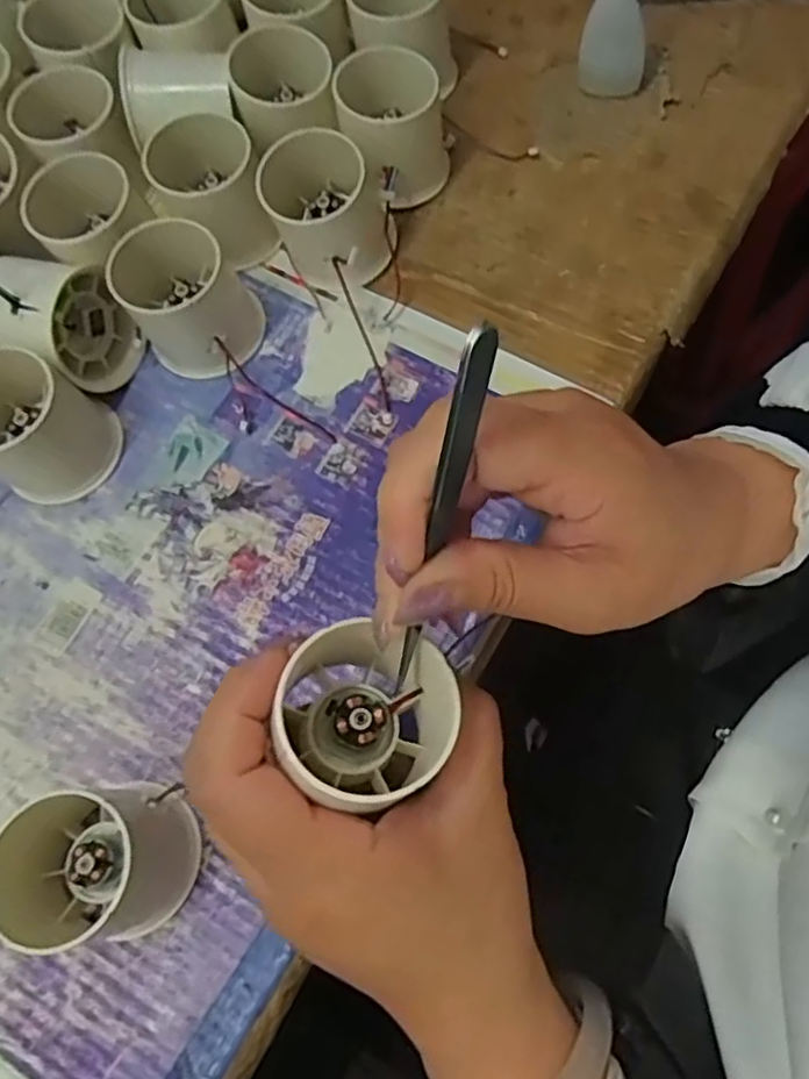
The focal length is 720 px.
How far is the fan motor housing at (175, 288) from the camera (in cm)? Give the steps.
Opposite edges: (143, 223), (242, 363)
Real span ≈ 8.2 cm
Apparent span = √((242 - 143)² + (363 - 223)²) = 171 px
Distance = focal length · real span / apparent span = 720 · 8.2 / 171 = 34.5 cm
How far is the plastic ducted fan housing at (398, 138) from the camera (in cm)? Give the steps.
Opposite edges: (379, 46), (406, 209)
Real span ≈ 8.4 cm
Apparent span = √((406 - 379)² + (209 - 46)²) = 165 px
Distance = focal length · real span / apparent span = 720 · 8.4 / 165 = 36.7 cm
